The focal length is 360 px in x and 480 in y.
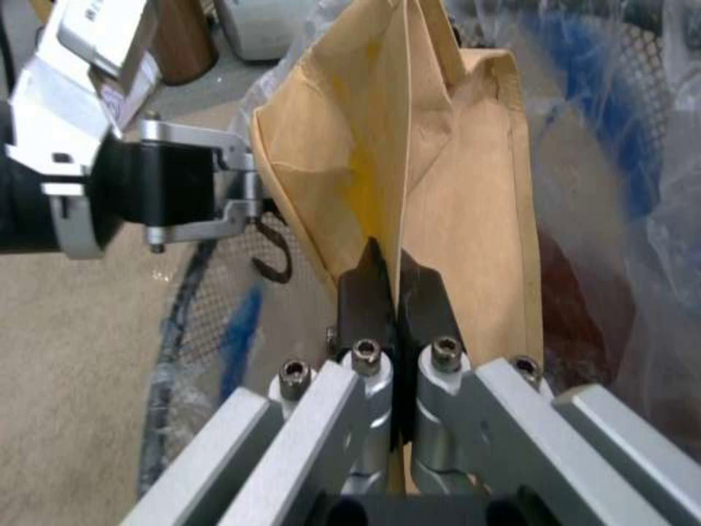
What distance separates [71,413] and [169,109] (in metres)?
0.848

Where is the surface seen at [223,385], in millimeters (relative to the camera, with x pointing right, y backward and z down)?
(-67, -191, 49)

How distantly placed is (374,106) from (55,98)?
13.3cm

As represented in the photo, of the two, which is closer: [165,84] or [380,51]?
[380,51]

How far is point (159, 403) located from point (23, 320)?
0.961 meters

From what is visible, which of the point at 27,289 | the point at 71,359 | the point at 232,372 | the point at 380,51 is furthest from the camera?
the point at 27,289

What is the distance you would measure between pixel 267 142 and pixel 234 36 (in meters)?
1.289

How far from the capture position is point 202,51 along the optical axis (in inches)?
51.37

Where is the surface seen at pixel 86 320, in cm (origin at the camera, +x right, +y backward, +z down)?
(-59.0, -79.8, 9.5)

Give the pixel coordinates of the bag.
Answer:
[453,145]

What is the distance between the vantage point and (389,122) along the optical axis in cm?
12.8

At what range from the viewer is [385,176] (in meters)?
0.131

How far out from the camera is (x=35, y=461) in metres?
0.643

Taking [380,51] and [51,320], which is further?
[51,320]

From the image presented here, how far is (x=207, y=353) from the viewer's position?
0.186 meters

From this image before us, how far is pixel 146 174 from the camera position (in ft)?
0.482

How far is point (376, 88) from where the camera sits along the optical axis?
5.31 inches

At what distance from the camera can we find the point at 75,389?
2.316 feet
